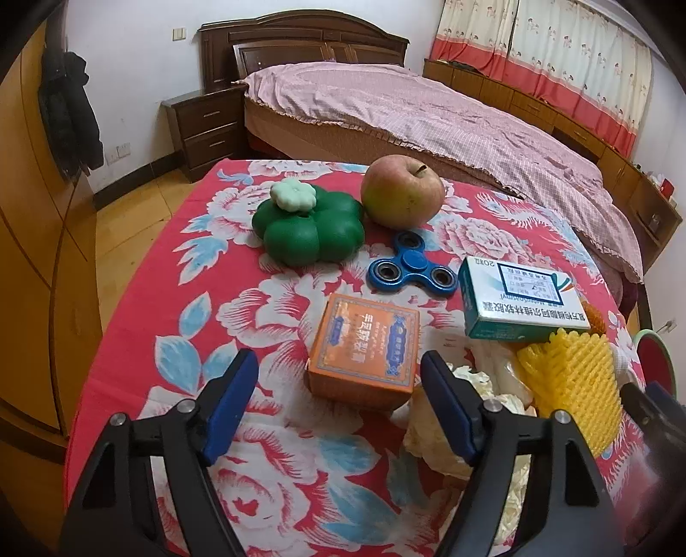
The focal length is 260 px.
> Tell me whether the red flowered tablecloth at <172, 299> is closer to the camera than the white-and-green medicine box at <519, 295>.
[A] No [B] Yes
A
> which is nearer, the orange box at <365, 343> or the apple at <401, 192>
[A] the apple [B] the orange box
B
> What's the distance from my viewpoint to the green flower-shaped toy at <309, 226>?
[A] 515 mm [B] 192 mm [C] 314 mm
B
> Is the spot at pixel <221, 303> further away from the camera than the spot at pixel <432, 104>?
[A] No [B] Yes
A
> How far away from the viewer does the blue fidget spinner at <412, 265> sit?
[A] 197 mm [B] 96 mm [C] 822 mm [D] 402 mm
A
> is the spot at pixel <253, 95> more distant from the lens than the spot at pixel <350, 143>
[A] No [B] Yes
B
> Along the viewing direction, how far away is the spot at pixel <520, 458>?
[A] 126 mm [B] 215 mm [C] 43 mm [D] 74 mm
D
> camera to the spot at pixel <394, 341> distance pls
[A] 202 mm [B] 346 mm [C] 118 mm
C
